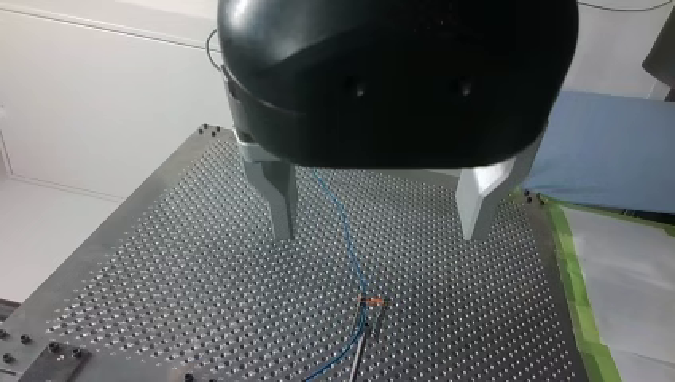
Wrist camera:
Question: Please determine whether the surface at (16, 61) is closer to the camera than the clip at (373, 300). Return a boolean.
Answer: False

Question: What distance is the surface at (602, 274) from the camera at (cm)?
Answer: 91.0

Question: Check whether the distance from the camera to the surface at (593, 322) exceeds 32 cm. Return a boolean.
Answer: True

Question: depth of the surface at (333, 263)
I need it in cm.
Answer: 81.3

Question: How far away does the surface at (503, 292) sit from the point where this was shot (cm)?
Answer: 81.9

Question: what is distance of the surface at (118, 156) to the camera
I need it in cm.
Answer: 182.8

